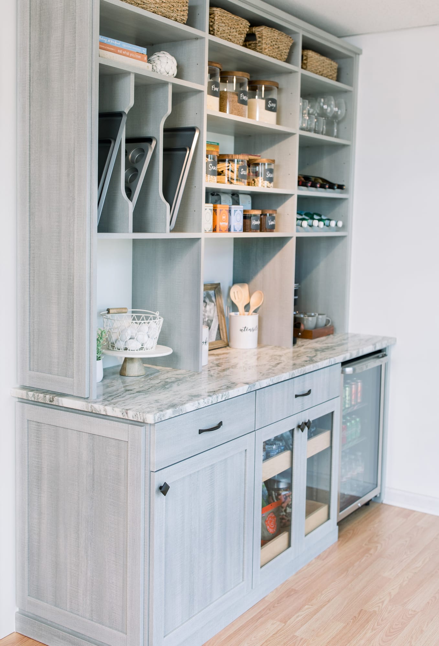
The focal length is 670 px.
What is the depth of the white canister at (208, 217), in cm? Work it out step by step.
Opposite edges: (208, 203), (208, 232)
Actual size ≈ 11.7 cm
Size in the image = 232 − 203 = 29 px
Distance = focal length × actual size / size in the image = 670 × 11.7 / 29 = 270.3 cm
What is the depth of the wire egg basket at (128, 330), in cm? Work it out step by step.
Opposite edges: (103, 322), (162, 322)
Actual size ≈ 21.6 cm
Size in the image = 162 − 103 = 59 px
Distance = focal length × actual size / size in the image = 670 × 21.6 / 59 = 245.3 cm
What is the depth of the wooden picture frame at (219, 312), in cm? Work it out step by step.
Opposite edges: (212, 283), (219, 348)
Actual size ≈ 31.3 cm
Size in the image = √((219 − 212)² + (348 − 283)²) = 65 px
Distance = focal length × actual size / size in the image = 670 × 31.3 / 65 = 322.6 cm
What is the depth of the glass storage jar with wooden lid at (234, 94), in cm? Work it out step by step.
Opposite edges: (234, 71), (232, 114)
Actual size ≈ 18.3 cm
Size in the image = √((234 − 232)² + (114 − 71)²) = 43 px
Distance = focal length × actual size / size in the image = 670 × 18.3 / 43 = 285.1 cm
